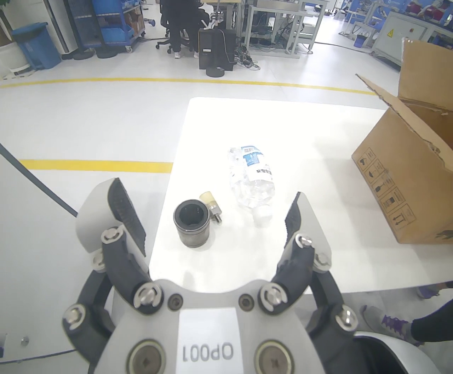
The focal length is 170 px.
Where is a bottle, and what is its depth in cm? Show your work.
Location: (250, 175)
Opposite edges: (247, 145), (257, 226)
Size in the image = sqrt((257 - 247)**2 + (226 - 145)**2) = 82 px
Physical size ~ 15.8 cm
Distance from the camera = focal length * physical size / size in the image = 170 * 15.8 / 82 = 32.8 cm
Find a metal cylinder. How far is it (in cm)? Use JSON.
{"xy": [191, 216], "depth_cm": 26.2}
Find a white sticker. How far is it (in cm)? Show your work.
Location: (208, 334)
Opposite edges: (177, 340), (240, 340)
Size in the image = 240 - 177 = 63 px
Physical size ~ 1.9 cm
Distance from the camera = focal length * physical size / size in the image = 170 * 1.9 / 63 = 5.1 cm
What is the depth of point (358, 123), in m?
0.54
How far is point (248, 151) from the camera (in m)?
0.34
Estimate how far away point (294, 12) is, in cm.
247.0
